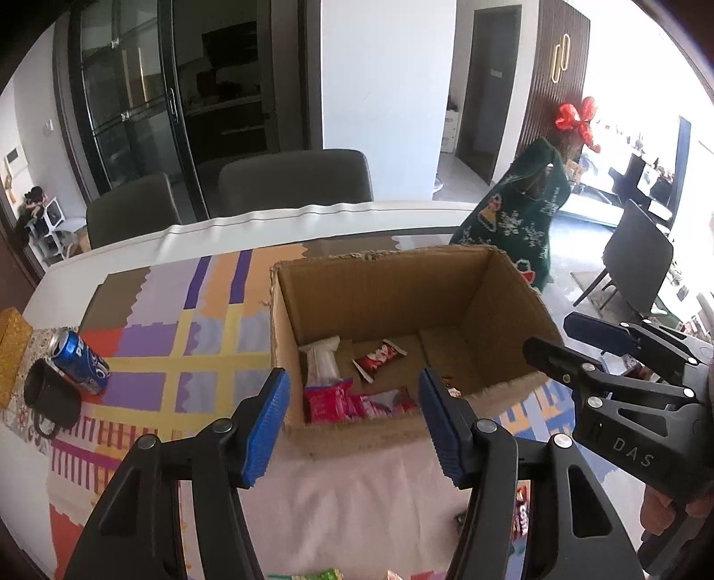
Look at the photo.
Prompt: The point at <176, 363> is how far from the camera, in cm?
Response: It's 32.4 cm away.

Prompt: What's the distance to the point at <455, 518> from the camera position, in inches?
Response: Depth: 8.0 in.

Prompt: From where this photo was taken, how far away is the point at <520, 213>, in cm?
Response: Estimated at 30.7 cm.

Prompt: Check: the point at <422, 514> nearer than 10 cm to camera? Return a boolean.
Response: False

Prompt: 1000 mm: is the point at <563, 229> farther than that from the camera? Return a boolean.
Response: True

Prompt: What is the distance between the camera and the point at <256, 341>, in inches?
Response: Approximately 14.0 in.

